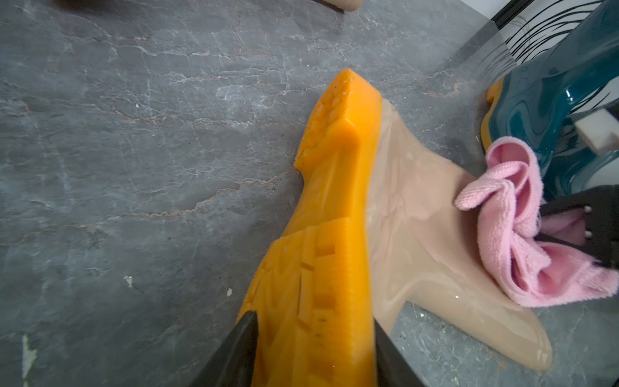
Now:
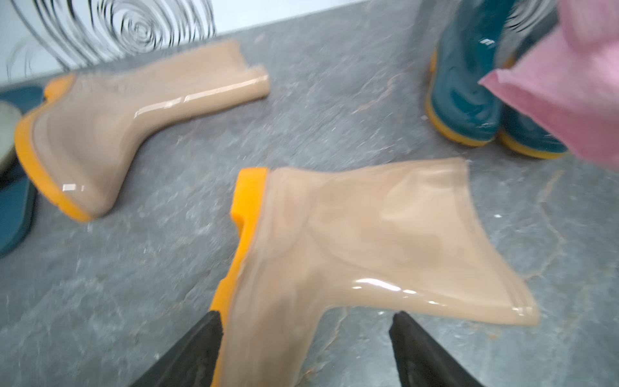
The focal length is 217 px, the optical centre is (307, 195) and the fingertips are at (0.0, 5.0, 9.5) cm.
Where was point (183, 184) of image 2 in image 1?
[220, 46]
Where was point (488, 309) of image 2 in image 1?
[522, 342]
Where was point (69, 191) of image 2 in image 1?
out of view
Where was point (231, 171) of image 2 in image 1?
[289, 72]
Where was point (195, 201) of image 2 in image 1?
[233, 80]
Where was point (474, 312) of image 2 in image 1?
[503, 342]
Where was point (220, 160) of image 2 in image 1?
[277, 48]
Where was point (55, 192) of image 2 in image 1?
out of view
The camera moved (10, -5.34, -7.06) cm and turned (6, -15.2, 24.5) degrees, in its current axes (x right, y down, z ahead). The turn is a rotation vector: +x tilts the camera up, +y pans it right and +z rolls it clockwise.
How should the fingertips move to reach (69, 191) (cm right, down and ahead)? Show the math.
Match in image 1: out of view, so can't triangulate
Estimated depth ≈ 20.5 cm
Right of the camera = (x − centre x) × depth ÷ focal length = (69 − 307) × 20.5 ÷ 217 = -22.5 cm
Down from the camera = (y − centre y) × depth ÷ focal length = (191 − 195) × 20.5 ÷ 217 = -0.4 cm
From the fingertips = (right, down, depth) − fingertips = (-22.5, -0.4, 20.5) − (0.0, 5.0, 9.5) = (-22.5, -5.4, 11.0) cm
Is that point where the fingertips would close? no
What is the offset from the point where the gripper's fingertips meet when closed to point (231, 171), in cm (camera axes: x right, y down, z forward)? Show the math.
Match in image 1: (289, 72)
Lens distortion: small
With the camera's turn undone = (289, 72) rotated by (-6, 15.2, -24.5) degrees = (303, 107)
Parallax in x = 303 − 231 = 72 px
Pixels from centre = 303 − 307 = -4 px
Depth = (focal length × move right − pixels from centre × move ahead) ÷ parallax = (217 × 10 − (-4) × (-7.06)) ÷ 72 = (2170 − 28.24) ÷ 72 = 2141.76 ÷ 72 = 29.7 cm
Right of the camera ≈ -10.4 cm
Down from the camera ≈ -3.0 cm
From the fingertips = (right, down, depth) − fingertips = (-10.4, -3.0, 29.7) − (0.0, 5.0, 9.5) = (-10.4, -8.0, 20.2) cm
Is that point where the fingertips would close? no
